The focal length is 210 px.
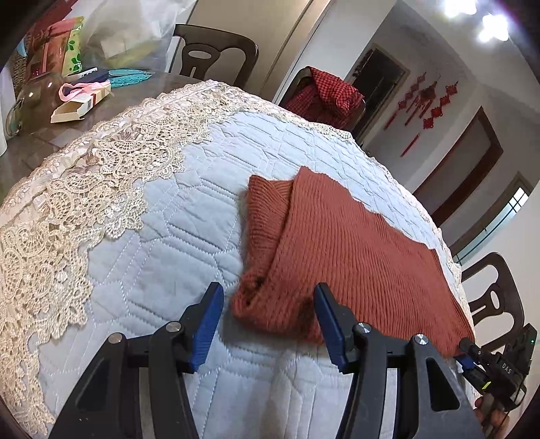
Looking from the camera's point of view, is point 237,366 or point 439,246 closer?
point 237,366

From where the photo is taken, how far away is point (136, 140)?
0.180 metres

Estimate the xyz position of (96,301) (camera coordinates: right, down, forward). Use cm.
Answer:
(-9.4, 3.8, 8.1)

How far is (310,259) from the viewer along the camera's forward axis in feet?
0.474

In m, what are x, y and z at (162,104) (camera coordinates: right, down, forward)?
(-0.170, -0.209, 0.260)

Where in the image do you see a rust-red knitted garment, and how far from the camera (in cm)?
[344,250], 16.8 cm

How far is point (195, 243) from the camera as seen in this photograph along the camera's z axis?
0.445 ft

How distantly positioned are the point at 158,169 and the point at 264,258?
12.6 centimetres

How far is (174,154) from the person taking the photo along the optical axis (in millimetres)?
186

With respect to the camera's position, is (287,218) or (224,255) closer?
(224,255)

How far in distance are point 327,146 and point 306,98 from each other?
2.173 ft

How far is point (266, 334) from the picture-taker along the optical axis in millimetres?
117

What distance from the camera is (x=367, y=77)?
2364mm

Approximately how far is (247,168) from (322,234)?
11.2 cm

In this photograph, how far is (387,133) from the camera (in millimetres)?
2573

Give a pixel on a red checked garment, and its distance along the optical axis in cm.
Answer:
(324, 98), 79.7 cm

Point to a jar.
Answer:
(42, 104)

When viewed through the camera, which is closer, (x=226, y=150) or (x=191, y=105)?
(x=226, y=150)

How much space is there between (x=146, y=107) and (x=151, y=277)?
281mm

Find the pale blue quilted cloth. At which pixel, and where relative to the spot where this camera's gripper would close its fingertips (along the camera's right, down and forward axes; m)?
[168, 236], offset (-0.066, -0.032, -0.001)

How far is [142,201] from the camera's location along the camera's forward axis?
0.447ft
